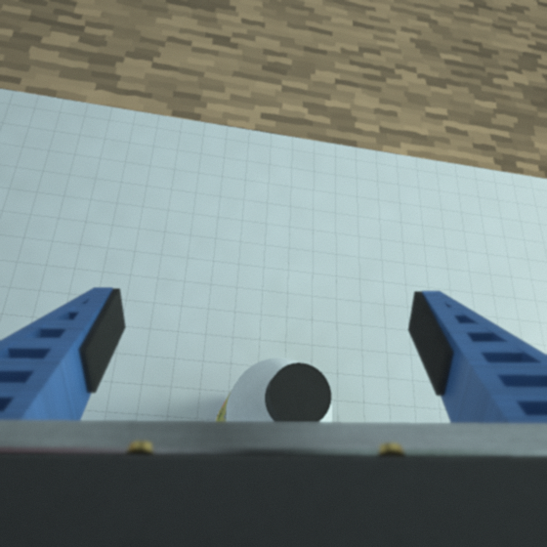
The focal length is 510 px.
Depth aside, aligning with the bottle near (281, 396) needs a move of 0.6 cm right and 9.5 cm down.
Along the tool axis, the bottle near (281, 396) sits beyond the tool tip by 7.8 cm.
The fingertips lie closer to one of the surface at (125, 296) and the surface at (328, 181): the surface at (125, 296).
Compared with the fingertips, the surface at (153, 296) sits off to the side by 9.1 cm left.
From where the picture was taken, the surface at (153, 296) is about 39.5 cm away.
